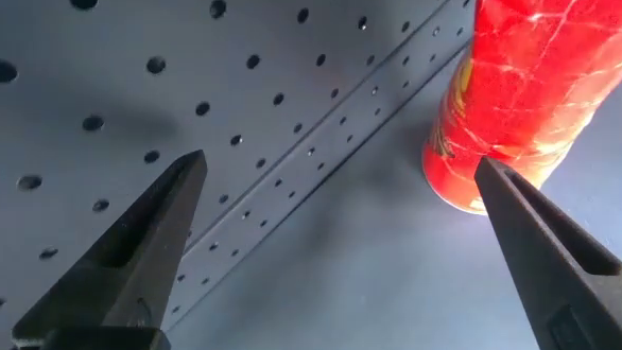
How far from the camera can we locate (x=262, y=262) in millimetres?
227

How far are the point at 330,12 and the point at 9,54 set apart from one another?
0.11m

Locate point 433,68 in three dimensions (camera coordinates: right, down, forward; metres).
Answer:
(0.084, -0.073, 0.238)

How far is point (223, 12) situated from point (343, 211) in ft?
0.48

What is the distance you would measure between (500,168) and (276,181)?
0.12 metres

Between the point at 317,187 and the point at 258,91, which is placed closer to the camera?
the point at 258,91

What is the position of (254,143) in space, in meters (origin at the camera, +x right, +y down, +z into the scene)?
(-0.026, -0.015, 0.163)

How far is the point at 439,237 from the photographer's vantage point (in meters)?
0.21

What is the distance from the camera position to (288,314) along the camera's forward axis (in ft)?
0.70

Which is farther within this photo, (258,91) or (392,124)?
(392,124)

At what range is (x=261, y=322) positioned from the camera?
0.21 m

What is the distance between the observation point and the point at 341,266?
0.22 m

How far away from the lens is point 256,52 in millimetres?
130

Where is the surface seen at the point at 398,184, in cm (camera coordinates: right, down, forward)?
(5.7, 0.6, 22.6)

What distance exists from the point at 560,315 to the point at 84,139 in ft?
0.45

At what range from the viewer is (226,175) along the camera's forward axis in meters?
0.16

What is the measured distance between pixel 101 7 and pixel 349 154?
170mm

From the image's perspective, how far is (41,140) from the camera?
0.322 ft

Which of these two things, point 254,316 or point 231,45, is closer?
point 231,45

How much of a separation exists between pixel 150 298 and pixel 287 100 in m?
0.10

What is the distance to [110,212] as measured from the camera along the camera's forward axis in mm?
130
